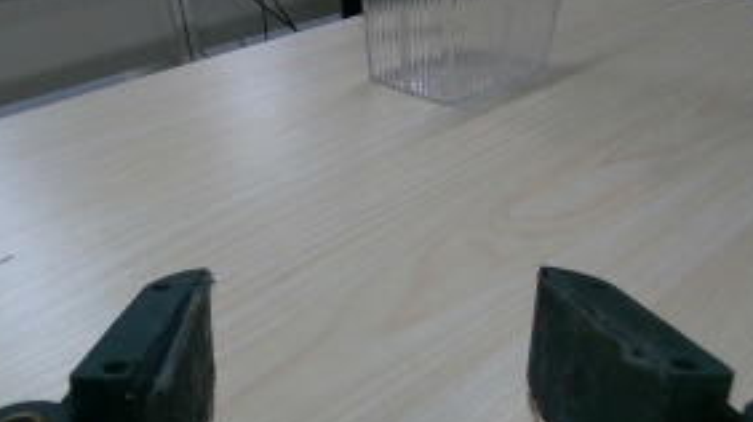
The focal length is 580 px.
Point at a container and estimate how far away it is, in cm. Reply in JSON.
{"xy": [460, 1], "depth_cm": 31.7}
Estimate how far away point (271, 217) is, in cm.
26.7
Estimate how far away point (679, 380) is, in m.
0.066
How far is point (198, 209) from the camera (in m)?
0.278
